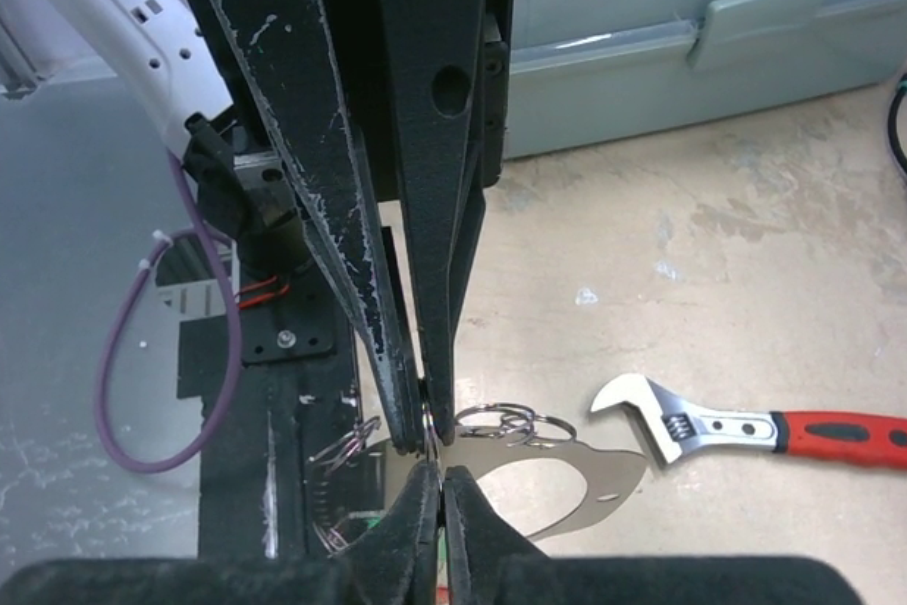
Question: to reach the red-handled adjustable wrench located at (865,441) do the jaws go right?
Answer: yes

